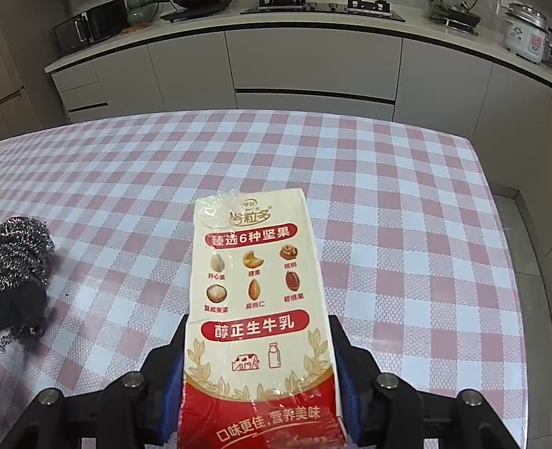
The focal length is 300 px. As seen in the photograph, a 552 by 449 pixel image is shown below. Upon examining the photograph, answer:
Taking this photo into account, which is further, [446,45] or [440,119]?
[440,119]

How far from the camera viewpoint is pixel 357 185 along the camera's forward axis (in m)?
0.18

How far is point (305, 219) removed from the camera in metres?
0.12

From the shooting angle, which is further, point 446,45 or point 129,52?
point 129,52

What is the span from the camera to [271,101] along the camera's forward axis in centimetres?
137.3

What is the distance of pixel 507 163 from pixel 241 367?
174.2 centimetres

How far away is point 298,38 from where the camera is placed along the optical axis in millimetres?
1094

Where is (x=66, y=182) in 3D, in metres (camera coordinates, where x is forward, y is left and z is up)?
(0.217, 0.187, 0.042)

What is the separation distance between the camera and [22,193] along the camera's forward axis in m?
0.22

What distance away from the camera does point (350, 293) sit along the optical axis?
13.3 centimetres

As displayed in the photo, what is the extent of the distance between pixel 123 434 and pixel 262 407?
0.04 m

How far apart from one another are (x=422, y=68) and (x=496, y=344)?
51.41 inches

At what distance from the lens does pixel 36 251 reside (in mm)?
126

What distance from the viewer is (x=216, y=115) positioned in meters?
0.26

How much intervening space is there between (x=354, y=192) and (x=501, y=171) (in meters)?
1.64

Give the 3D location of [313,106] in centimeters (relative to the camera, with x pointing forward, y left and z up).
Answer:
(134.5, -18.6, 56.9)

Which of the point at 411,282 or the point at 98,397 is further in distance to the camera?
the point at 411,282
